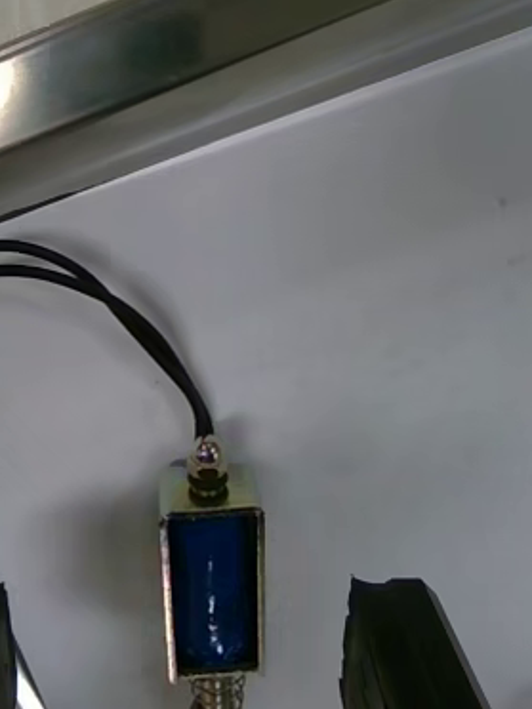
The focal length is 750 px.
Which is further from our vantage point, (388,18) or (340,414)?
(340,414)

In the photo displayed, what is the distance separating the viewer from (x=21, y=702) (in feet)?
0.433

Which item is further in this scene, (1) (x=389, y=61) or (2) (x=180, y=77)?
(1) (x=389, y=61)

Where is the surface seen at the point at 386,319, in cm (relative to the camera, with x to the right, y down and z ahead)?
(1.9, -0.6, 12.5)

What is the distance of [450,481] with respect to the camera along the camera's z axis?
0.441 feet

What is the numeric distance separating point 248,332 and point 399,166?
0.036m

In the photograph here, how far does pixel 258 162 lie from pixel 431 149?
28 millimetres

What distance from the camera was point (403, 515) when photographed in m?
0.135

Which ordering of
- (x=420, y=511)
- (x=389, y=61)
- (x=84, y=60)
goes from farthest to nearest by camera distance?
(x=420, y=511), (x=389, y=61), (x=84, y=60)

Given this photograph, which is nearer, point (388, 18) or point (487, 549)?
point (388, 18)

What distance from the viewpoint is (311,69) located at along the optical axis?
0.338 feet

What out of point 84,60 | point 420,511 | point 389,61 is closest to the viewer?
point 84,60

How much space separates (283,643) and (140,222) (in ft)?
0.252

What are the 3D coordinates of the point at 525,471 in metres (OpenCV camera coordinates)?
(0.044, 0.019, 0.136)

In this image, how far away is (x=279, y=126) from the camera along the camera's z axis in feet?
0.376

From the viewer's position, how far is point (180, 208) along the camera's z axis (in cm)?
11.5

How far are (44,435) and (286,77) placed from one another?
6.8cm

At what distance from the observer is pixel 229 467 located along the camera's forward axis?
12.5 cm

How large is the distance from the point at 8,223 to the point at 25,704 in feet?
0.270

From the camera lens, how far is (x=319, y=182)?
11.8 cm

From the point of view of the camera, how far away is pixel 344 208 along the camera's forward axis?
0.120 meters

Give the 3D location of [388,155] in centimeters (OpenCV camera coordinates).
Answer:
(1.9, -3.2, 11.9)

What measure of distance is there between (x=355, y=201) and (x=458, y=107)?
0.072ft
